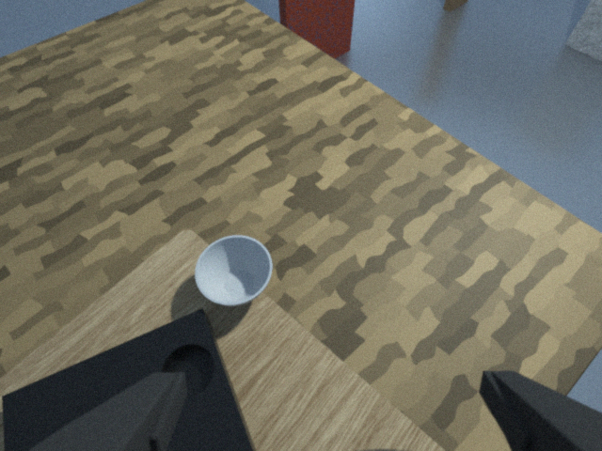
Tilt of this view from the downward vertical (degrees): 33
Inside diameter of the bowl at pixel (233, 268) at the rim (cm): 8.3
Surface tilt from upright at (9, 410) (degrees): 90
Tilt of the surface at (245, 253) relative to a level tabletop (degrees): 58
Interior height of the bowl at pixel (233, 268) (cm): 4.1
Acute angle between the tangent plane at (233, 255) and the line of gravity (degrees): 34
